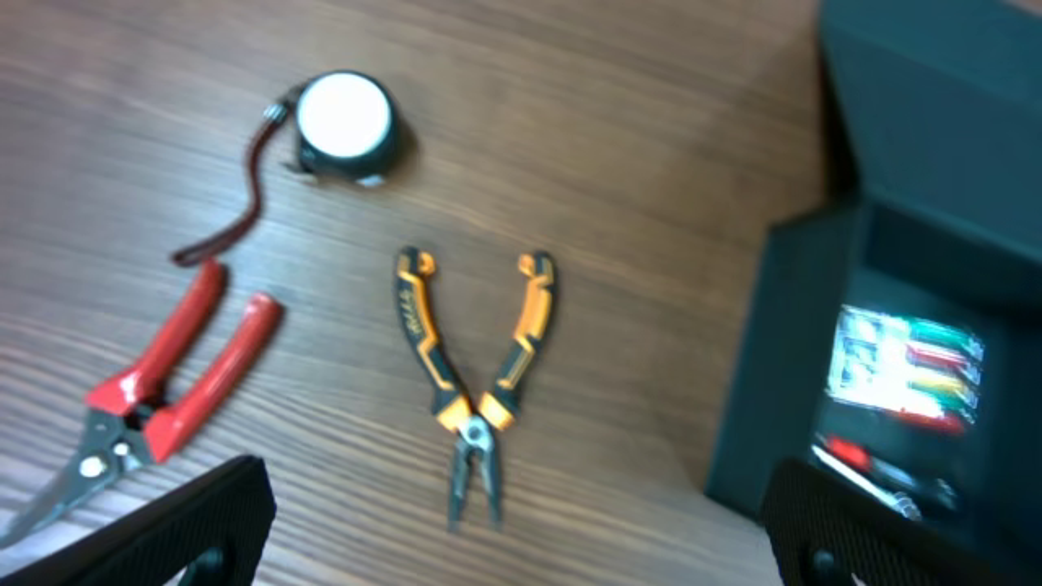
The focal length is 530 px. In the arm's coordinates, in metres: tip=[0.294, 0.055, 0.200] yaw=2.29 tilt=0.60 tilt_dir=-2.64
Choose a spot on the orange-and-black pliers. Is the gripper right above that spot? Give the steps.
Orange-and-black pliers: at (474, 435)
Going straight down, the gripper lands at: (465, 400)
Error right in the picture ≈ 0.006 m
Error up in the picture ≈ -0.020 m
Picture right, in the arm's axes = (cos(yaw), sin(yaw)) = (cos(2.29), sin(2.29)) = (-0.659, 0.752)
Picture up, in the arm's axes = (-sin(yaw), cos(yaw)) = (-0.752, -0.659)
Move = error right * picture right + error up * picture up = 0.006 * (-0.659, 0.752) + (-0.020) * (-0.752, -0.659) = (0.011, 0.018) m
New position = tip + move = (0.294, 0.055) + (0.011, 0.018) = (0.305, 0.073) m
Distance to move = sqrt(0.011^2 + 0.018^2) = 0.021 m
Lined up (within 0.02 m)? 0.021 >= 0.02, so no
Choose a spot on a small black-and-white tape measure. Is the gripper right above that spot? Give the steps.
Small black-and-white tape measure: at (347, 126)
Going straight down, the gripper lands at: (465, 400)
Error right in the picture ≈ -0.066 m
Error up in the picture ≈ 0.142 m
Picture right, in the arm's axes = (cos(yaw), sin(yaw)) = (cos(2.29), sin(2.29)) = (-0.659, 0.752)
Picture up, in the arm's axes = (-sin(yaw), cos(yaw)) = (-0.752, -0.659)
Move = error right * picture right + error up * picture up = -0.066 * (-0.659, 0.752) + 0.142 * (-0.752, -0.659) = (-0.063, -0.143) m
New position = tip + move = (0.294, 0.055) + (-0.063, -0.143) = (0.231, -0.088) m
Distance to move = sqrt((-0.063)^2 + (-0.143)^2) = 0.156 m
Lined up (within 0.02 m)? 0.156 >= 0.02, so no
